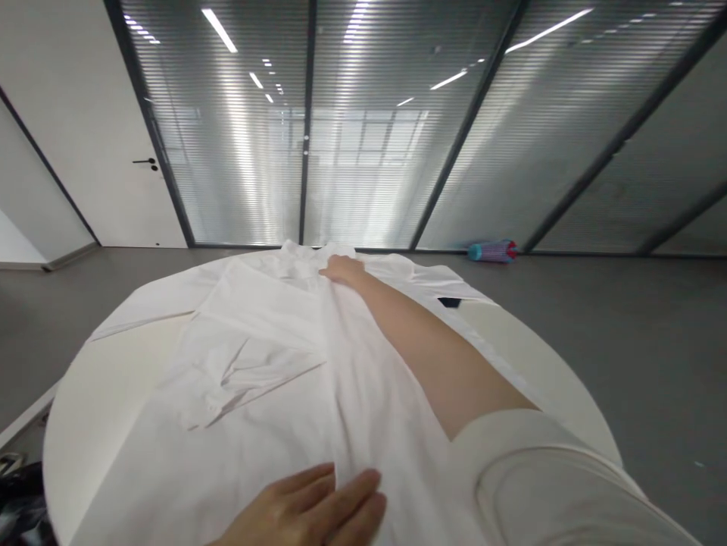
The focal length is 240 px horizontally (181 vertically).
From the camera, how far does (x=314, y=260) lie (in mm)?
658

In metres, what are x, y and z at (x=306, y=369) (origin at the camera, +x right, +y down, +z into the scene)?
(-0.081, 0.186, 0.340)

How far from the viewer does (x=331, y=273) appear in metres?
0.528

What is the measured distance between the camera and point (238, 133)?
9.516ft

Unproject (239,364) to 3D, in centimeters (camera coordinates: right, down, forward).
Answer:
(-17.9, 18.2, 31.9)

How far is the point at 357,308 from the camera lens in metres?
0.445

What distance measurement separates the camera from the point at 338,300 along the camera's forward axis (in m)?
0.462

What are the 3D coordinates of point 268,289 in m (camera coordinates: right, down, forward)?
(-0.202, 0.049, 0.491)

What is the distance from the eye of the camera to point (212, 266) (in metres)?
0.538

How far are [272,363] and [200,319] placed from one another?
7.15 inches

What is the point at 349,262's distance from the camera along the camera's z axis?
1.708 ft

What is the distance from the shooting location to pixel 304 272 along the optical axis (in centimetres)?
58.9

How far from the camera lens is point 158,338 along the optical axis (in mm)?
330
